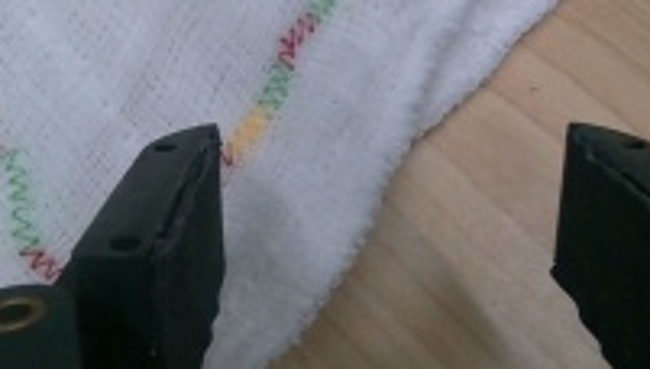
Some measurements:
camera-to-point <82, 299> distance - 68 mm
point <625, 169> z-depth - 83 mm
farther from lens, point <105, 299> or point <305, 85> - point <305, 85>
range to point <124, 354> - 69 mm
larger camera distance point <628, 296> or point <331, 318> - point <331, 318>
